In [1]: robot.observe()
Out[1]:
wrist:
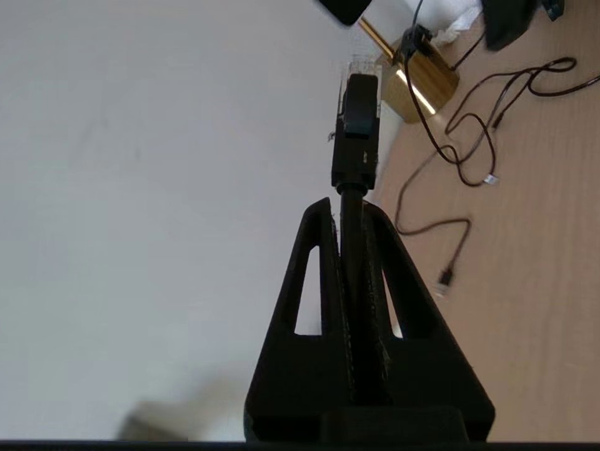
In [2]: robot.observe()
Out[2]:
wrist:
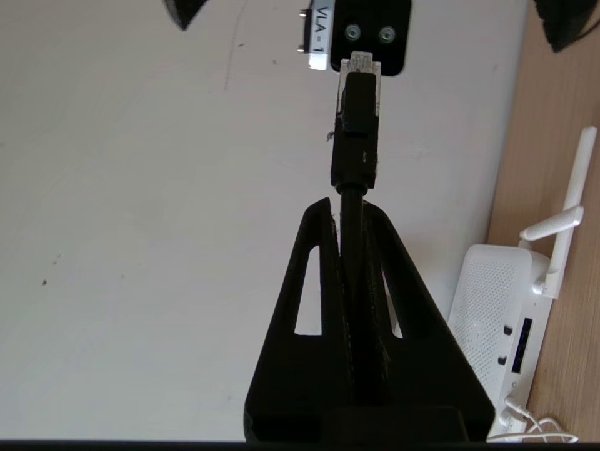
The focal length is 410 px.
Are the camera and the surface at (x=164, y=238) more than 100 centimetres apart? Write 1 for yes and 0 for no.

0

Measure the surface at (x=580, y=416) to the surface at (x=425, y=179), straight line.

Just about 31.1 centimetres.

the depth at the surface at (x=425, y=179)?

The surface at (x=425, y=179) sits about 54.0 centimetres away.

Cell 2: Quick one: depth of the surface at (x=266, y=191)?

50.6 centimetres.

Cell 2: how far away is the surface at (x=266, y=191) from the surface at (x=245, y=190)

Best guess: 2.6 centimetres.

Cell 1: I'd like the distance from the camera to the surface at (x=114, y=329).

Close to 44.4 centimetres.

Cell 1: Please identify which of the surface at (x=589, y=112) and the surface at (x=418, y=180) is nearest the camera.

It's the surface at (x=589, y=112).

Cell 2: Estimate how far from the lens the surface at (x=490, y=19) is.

58.9 centimetres or so.

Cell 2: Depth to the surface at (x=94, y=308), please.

About 46.2 centimetres.

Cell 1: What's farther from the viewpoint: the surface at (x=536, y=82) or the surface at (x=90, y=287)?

That's the surface at (x=536, y=82).

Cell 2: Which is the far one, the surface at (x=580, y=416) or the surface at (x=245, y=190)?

Probably the surface at (x=245, y=190).

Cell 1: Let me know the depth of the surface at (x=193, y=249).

I'd say 50.9 centimetres.

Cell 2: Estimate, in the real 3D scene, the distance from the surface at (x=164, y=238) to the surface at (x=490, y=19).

Around 55.2 centimetres, point to point.

